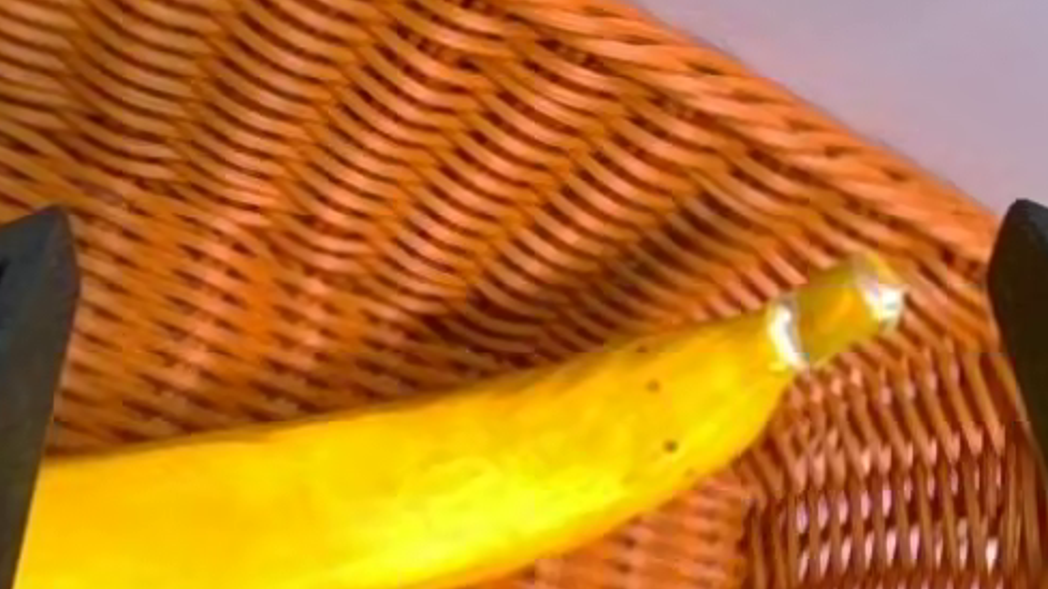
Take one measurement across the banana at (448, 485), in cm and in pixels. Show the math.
Real size: about 3.4 cm
Edge pixels: (426, 399), (473, 582)
Apparent size = sqrt((473 - 426)^2 + (582 - 399)^2) = 189 px
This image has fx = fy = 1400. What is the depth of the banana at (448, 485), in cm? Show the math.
Distance from the camera = focal length * real size / apparent size = 1400 * 3.4 / 189 = 25.2 cm
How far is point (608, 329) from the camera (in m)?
0.299
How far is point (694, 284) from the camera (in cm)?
28.6
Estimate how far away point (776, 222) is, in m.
0.268
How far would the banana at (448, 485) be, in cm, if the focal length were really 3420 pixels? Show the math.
Distance from the camera = focal length * real size / apparent size = 3420 * 3.4 / 189 = 61.5 cm
